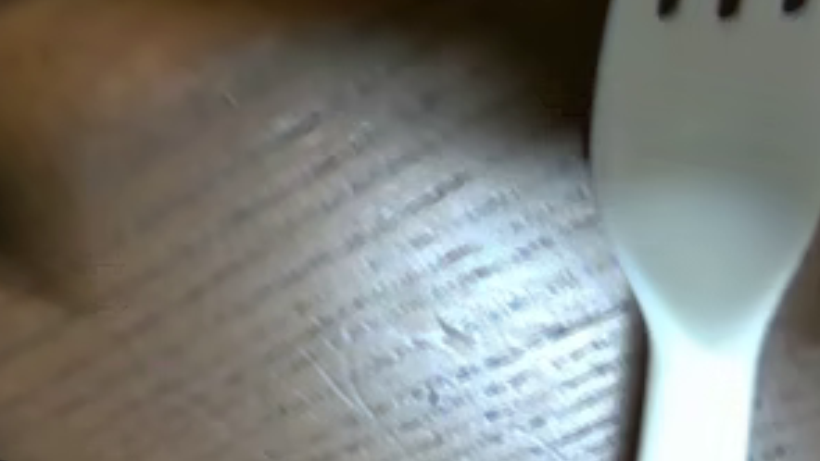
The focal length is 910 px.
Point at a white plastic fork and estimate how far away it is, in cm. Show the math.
Position in the image: (715, 126)
Opposite edges: (602, 213), (808, 245)
Size in pixels = √((808 − 602)² + (245 − 213)²) = 208 px
Physical size ≈ 2.4 cm
Distance from the camera = focal length × physical size / size in pixels = 910 × 2.4 / 208 = 10.5 cm
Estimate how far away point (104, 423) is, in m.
0.12
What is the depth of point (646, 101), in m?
0.10
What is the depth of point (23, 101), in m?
0.10
